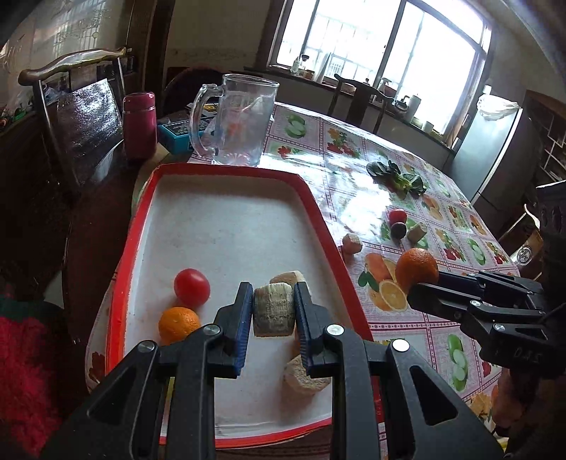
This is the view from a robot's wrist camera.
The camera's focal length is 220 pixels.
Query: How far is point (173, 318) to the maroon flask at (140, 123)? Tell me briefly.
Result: About 35.5cm, straight-line.
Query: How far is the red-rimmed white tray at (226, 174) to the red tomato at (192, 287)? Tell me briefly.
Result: About 18.2cm, straight-line.
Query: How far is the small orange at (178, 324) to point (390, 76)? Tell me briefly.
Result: About 199.4cm, straight-line.
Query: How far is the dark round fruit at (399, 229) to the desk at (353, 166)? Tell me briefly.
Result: About 19.9cm, straight-line.
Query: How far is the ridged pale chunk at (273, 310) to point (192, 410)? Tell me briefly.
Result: About 6.8cm, straight-line.
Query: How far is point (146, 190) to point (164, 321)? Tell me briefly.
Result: About 15.3cm, straight-line.
